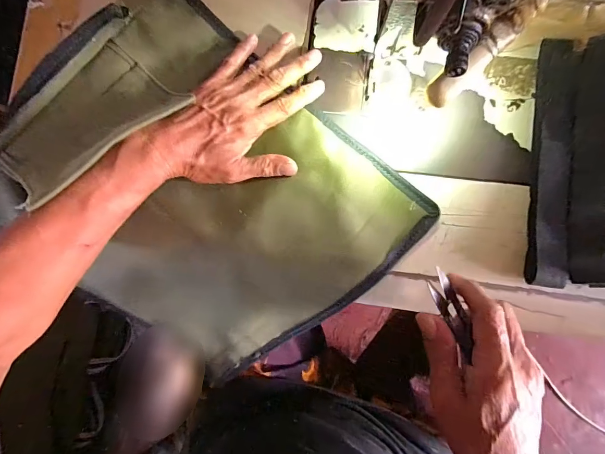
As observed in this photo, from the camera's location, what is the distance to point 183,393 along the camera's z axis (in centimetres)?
78.1

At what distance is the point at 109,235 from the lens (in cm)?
29.7

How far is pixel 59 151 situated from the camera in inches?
12.45

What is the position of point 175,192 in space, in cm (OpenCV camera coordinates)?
(-12.1, -3.3, 32.6)

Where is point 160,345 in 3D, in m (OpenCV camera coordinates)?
(-0.306, 0.254, 0.726)

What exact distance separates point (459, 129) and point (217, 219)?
0.800ft

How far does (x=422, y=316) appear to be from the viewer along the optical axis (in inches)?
10.49

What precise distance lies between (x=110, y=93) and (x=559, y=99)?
41.8 cm

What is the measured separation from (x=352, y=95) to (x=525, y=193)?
0.180m

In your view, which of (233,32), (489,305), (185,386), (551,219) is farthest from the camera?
(185,386)

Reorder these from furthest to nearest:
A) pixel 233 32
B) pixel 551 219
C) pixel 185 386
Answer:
pixel 185 386, pixel 233 32, pixel 551 219

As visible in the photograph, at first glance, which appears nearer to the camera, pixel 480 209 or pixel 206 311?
pixel 480 209

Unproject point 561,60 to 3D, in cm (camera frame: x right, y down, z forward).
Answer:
(23.7, -15.3, 34.8)

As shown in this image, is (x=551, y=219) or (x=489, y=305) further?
(x=551, y=219)

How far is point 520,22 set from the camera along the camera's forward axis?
0.234 meters

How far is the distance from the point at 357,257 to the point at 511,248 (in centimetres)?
13.6

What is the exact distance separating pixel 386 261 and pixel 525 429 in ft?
0.490

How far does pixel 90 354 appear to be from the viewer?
0.621 m

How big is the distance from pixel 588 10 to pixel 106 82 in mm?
461

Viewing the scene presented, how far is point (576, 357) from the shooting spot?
3.334 feet

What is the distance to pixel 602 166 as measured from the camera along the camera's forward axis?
1.053 feet

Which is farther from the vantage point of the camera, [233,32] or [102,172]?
[233,32]

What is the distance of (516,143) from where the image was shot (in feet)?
1.122
